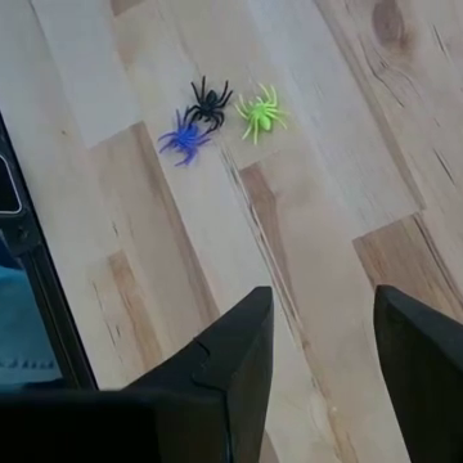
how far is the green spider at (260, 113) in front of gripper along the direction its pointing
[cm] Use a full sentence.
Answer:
Measured along the approach axis, the fingertips are short of the green spider at (260, 113) by 15.7 cm.
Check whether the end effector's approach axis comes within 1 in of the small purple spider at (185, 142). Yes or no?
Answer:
no
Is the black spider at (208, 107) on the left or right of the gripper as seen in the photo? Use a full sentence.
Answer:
For alignment with the black spider at (208, 107), the direction of travel is left.
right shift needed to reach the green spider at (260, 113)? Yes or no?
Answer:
no
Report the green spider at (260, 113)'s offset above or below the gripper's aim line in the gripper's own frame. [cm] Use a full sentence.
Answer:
The up/down offset of the green spider at (260, 113) from the tool axis, in the gripper frame, is 3.4 cm up.
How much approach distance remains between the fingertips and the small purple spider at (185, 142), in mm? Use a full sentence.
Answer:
Looking down the gripper's axis, the fingertips are behind the small purple spider at (185, 142) by 162 mm.
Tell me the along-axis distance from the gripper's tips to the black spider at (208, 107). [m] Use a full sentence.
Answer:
The black spider at (208, 107) lies ahead of the gripper tips, along the gripper axis, by 0.167 m.
